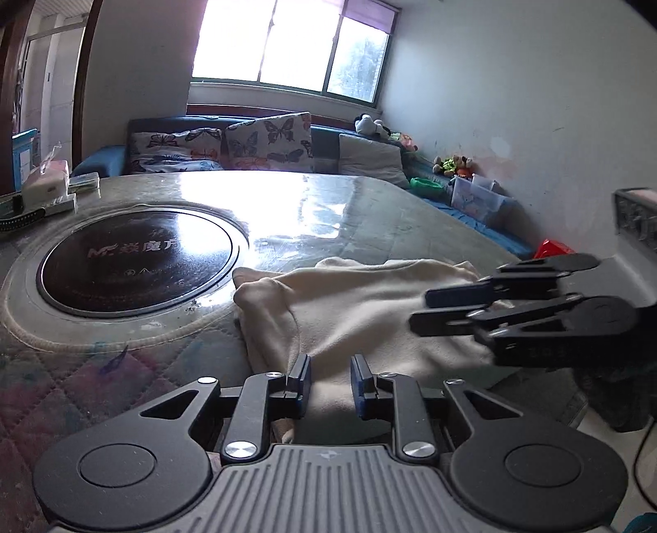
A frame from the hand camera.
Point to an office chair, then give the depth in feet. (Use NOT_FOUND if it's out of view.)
NOT_FOUND
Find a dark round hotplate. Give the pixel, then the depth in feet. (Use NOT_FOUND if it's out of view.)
(138, 256), 0.9 ft
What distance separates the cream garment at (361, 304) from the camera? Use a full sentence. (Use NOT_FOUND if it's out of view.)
The camera is separated from the cream garment at (361, 304) by 0.8 ft.
